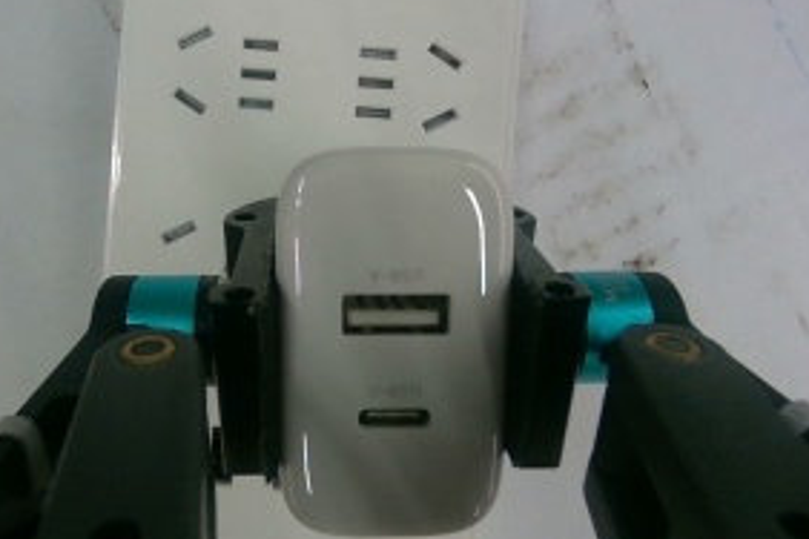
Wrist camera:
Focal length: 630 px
Q: longest dimension the white rounded-rectangle USB charger plug @ (394, 339)
In millimetres, please.
A: 60 mm
Q: Which is at a greater distance from the camera, the white rounded-rectangle USB charger plug @ (394, 339) or the strip @ (319, 81)?
A: the strip
Q: To pick up the white rounded-rectangle USB charger plug @ (394, 339), how wide is it across? In millimetres, please.
A: 33 mm
Q: How far is the white rounded-rectangle USB charger plug @ (394, 339) to the strip @ (319, 81)? In millimetres, please.
A: 66 mm
